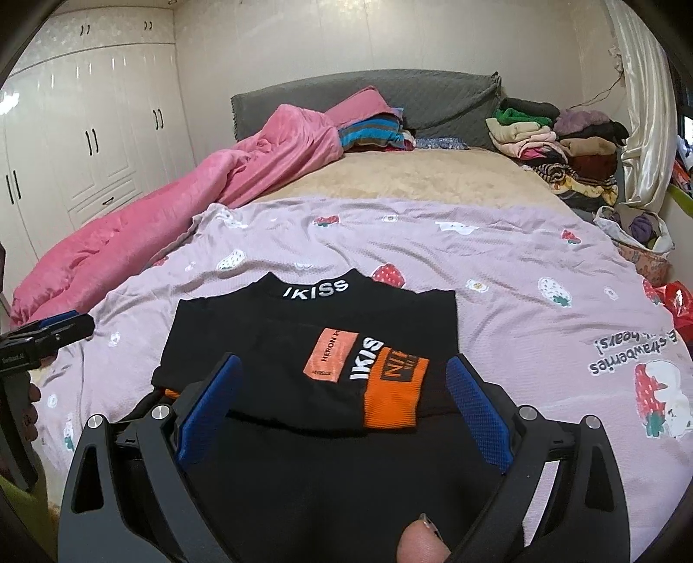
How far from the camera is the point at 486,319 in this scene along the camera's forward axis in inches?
12.26

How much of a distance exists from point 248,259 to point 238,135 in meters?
2.056

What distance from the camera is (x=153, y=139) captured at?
1.744 meters

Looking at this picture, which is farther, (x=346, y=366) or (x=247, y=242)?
(x=247, y=242)

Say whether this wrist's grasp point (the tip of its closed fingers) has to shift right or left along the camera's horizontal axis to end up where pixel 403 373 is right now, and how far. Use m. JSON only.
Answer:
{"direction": "right", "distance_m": 0.057}

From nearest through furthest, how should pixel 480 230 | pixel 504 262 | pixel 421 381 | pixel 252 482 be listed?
pixel 252 482
pixel 421 381
pixel 504 262
pixel 480 230

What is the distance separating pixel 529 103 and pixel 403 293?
1.700 meters

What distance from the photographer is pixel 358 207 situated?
658 millimetres

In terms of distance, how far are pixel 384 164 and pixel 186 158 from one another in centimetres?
230.5

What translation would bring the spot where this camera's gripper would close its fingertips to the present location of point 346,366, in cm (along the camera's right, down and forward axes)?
(0.1, 4.8, 13.8)

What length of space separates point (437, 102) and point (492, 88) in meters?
0.475

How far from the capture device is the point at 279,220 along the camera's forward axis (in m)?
0.628

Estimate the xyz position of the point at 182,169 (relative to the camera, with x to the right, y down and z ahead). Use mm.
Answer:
(-1699, -1208, 2229)

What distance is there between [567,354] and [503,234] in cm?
31.7

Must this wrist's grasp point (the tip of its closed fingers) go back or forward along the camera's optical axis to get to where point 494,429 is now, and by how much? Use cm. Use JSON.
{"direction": "back", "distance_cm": 6.4}

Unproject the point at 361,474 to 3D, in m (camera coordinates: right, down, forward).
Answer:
(0.015, 0.158, 0.180)

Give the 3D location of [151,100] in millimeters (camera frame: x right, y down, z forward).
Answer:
(-1828, -1742, 1544)

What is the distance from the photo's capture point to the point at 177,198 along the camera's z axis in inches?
25.84

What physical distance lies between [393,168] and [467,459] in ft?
3.731

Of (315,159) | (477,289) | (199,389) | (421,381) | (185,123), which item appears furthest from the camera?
(185,123)

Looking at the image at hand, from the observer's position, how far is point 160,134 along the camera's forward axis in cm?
181.4

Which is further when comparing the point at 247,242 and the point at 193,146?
the point at 193,146

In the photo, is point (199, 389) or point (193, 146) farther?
point (193, 146)

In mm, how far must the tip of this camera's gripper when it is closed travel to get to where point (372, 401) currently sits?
122

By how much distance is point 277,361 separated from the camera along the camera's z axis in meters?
0.278

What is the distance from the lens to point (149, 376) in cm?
28.4

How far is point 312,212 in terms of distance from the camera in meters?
0.661
